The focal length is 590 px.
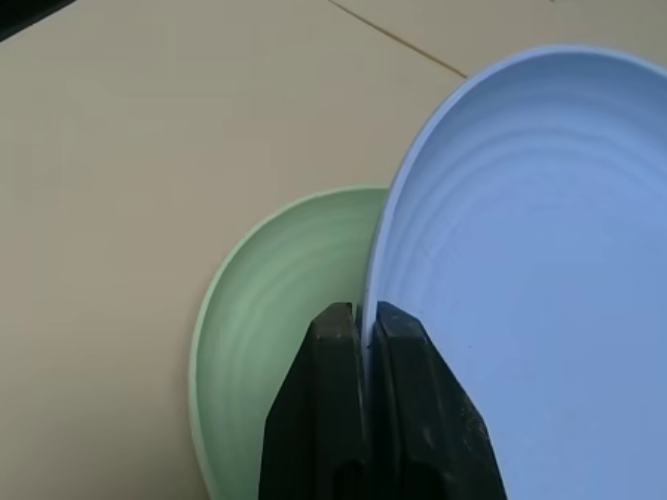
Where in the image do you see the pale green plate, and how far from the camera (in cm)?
[274, 324], 21.9 cm

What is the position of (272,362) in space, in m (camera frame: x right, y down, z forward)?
(-0.022, 0.041, 0.208)

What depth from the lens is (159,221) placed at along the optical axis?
24.5 centimetres

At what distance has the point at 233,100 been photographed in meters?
0.32

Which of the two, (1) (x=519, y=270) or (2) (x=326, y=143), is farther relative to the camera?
(2) (x=326, y=143)

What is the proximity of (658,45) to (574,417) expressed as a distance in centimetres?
55.1

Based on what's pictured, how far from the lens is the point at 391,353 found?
0.331 ft

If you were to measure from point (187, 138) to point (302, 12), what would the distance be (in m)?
0.16

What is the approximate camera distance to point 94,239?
0.750 feet

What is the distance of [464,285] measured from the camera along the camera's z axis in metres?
0.16

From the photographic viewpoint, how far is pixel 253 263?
22.2 centimetres

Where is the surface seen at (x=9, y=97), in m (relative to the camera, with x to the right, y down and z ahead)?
(-0.146, -0.069, 0.263)

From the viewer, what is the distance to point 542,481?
15.0 cm

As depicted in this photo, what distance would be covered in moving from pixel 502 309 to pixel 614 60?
81 mm

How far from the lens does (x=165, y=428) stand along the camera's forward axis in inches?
7.44

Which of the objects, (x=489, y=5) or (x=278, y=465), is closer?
(x=278, y=465)

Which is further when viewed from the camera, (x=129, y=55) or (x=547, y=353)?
(x=129, y=55)

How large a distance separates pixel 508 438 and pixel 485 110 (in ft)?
0.29
